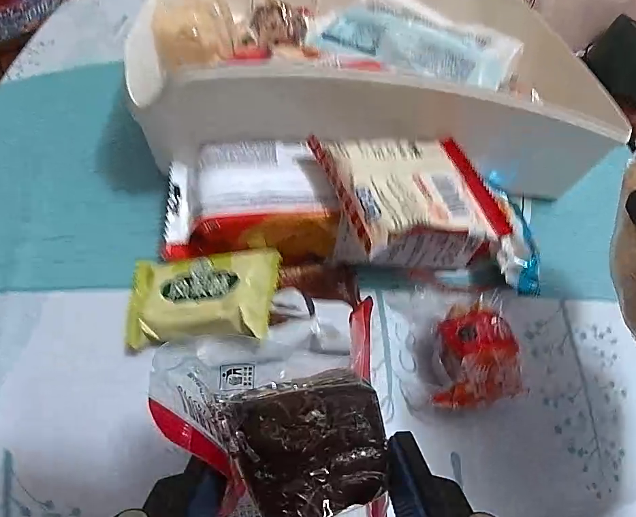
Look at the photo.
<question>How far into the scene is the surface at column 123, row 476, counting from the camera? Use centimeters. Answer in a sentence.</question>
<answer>From the viewpoint of this photo, the surface at column 123, row 476 is 15.6 cm away.</answer>
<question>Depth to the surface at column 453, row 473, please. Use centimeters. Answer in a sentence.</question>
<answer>In camera coordinates, the surface at column 453, row 473 has a depth of 17.7 cm.</answer>
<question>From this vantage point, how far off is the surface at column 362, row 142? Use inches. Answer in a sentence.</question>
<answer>The surface at column 362, row 142 lies at roughly 8.2 in from the camera.</answer>
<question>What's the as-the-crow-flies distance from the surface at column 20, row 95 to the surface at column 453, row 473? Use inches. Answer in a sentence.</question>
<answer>The 3D distance between the surface at column 20, row 95 and the surface at column 453, row 473 comes to 17.2 in.</answer>
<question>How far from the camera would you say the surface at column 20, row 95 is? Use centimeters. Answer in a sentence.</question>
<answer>The surface at column 20, row 95 lies at roughly 28.9 cm from the camera.</answer>
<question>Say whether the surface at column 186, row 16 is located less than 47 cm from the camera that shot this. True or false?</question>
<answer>True</answer>
